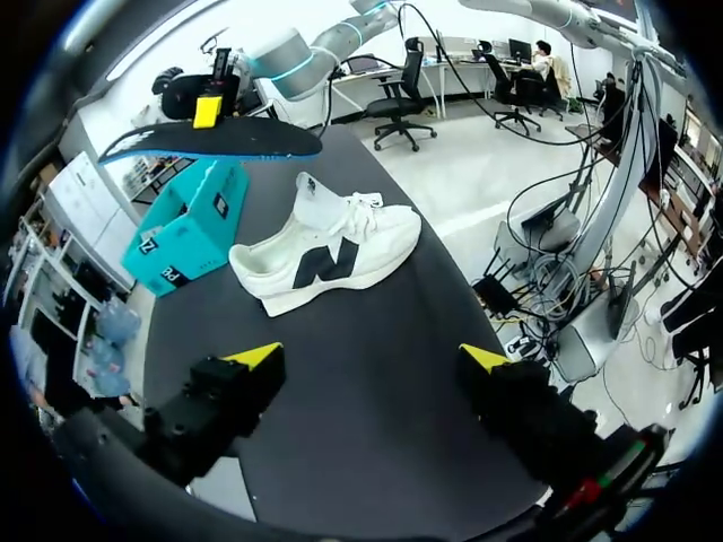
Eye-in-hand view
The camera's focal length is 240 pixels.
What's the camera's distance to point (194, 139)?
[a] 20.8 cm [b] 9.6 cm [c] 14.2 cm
[c]
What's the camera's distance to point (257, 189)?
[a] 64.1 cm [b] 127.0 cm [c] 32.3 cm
[a]
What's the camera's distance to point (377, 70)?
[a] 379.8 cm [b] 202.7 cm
[b]
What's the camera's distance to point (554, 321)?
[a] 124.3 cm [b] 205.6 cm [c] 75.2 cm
[c]
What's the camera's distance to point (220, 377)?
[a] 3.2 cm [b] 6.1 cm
[b]
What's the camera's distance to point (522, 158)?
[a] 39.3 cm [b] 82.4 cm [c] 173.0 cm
[c]
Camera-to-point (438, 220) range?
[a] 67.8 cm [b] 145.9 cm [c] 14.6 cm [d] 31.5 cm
[b]
